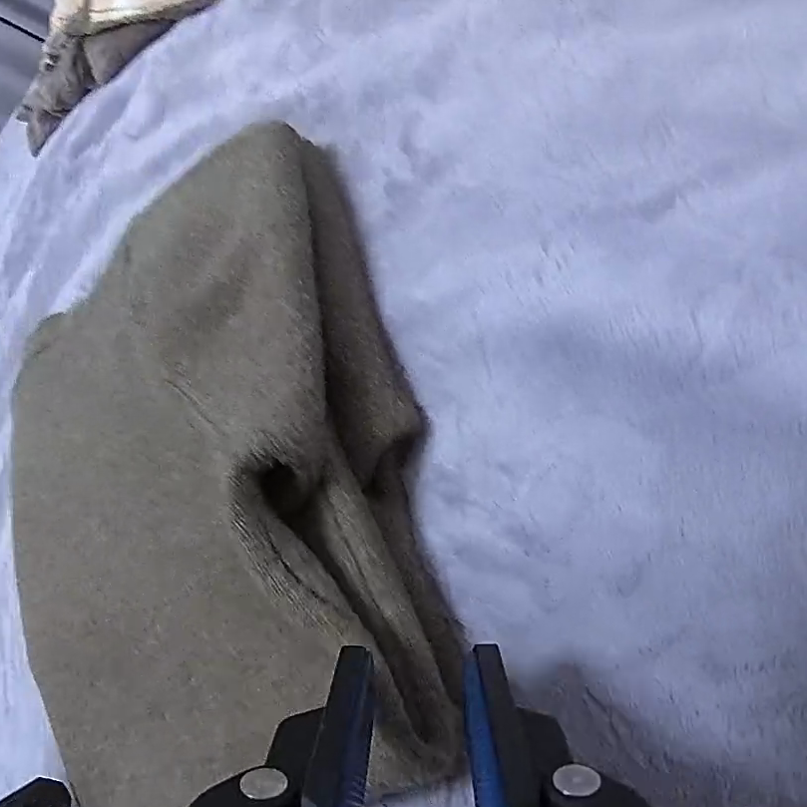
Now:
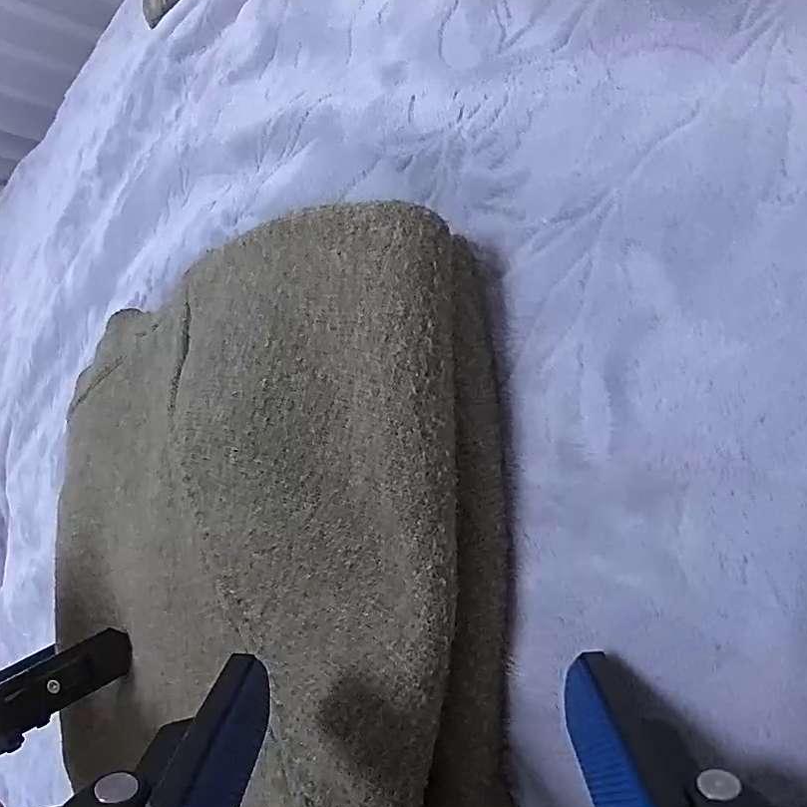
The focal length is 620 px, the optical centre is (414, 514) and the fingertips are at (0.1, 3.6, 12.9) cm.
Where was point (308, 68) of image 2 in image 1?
[193, 109]
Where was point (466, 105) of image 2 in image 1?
[306, 81]
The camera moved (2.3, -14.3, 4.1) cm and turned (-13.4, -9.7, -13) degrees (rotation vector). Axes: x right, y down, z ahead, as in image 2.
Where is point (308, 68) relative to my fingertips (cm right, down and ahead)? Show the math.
In image 1: (193, 109)
Lens distortion: too large to triangulate
Estimated depth ≈ 19.8 cm
Right of the camera ≈ -4.2 cm
Down from the camera ≈ -17.9 cm
From the fingertips = (right, down, depth) − fingertips = (-4.2, -17.9, 19.8) − (0.1, 3.6, 12.9) = (-4.3, -21.5, 6.9) cm
Between the fingers? no
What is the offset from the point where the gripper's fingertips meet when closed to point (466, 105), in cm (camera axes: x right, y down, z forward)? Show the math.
In image 1: (306, 81)
Lens distortion: too large to triangulate
Estimated depth ≈ 14.0 cm
Right of the camera ≈ 1.4 cm
Down from the camera ≈ -11.0 cm
From the fingertips = (right, down, depth) − fingertips = (1.4, -11.0, 14.0) − (0.1, 3.6, 12.9) = (1.3, -14.6, 1.1) cm
Between the fingers? no
